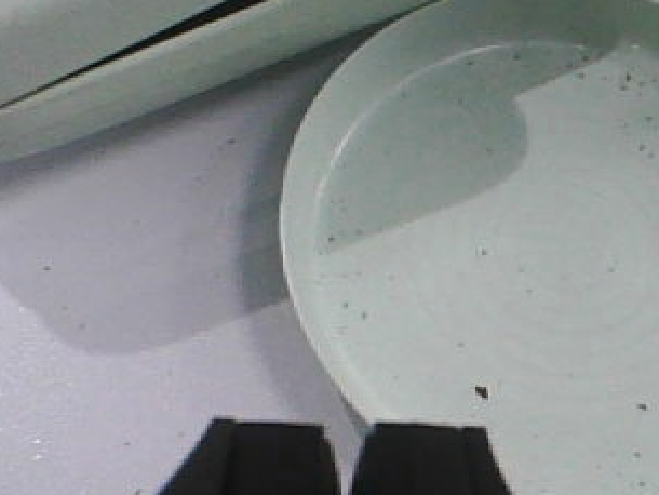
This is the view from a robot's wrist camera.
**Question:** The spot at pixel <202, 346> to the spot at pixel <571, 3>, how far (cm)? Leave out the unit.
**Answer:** 17.4

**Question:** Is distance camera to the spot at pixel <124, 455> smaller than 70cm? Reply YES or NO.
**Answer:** YES.

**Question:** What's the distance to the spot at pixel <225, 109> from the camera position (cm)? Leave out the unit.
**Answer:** 36.4

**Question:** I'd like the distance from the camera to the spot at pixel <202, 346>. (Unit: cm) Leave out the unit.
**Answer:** 32.7

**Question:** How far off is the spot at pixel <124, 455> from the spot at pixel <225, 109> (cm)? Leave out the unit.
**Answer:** 12.2

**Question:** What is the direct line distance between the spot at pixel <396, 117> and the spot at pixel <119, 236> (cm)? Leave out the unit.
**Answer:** 10.0

